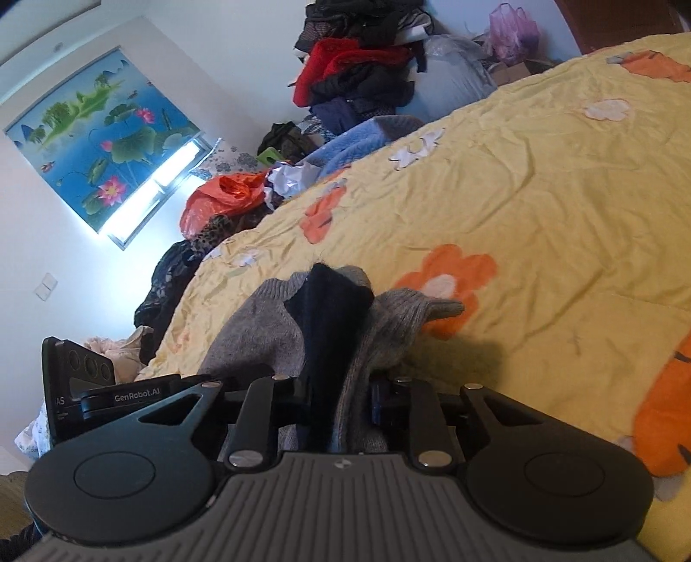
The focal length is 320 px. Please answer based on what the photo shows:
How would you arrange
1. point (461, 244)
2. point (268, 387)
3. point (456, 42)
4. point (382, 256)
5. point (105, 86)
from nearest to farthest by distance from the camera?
point (268, 387) → point (461, 244) → point (382, 256) → point (456, 42) → point (105, 86)

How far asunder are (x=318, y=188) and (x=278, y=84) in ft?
7.227

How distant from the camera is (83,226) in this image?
162.6 centimetres

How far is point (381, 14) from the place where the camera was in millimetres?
1264

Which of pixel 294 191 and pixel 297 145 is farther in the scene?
pixel 297 145

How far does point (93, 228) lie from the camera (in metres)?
1.677

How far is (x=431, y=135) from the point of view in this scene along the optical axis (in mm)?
444

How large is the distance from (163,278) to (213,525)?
3.796ft

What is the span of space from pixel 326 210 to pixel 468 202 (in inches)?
10.10

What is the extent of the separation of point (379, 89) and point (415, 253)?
4.440 feet

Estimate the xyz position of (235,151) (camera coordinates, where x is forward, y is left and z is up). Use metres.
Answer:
(2.173, 0.798, 1.035)

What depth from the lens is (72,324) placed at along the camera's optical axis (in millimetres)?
1538

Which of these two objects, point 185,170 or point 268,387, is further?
point 185,170

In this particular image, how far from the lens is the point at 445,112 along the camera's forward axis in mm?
1352

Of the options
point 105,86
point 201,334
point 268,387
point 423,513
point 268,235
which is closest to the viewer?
point 423,513

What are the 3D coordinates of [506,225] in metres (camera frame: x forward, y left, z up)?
(0.231, -0.133, 0.051)

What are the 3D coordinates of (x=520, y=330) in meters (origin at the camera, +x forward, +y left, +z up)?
(0.169, -0.106, -0.025)

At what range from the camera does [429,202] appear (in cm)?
33.2

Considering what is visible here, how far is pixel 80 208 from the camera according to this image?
5.248ft

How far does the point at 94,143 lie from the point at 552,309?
105.12 inches

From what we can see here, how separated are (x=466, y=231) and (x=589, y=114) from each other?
0.202 meters

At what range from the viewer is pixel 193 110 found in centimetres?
223.1

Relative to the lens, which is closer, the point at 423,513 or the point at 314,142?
the point at 423,513
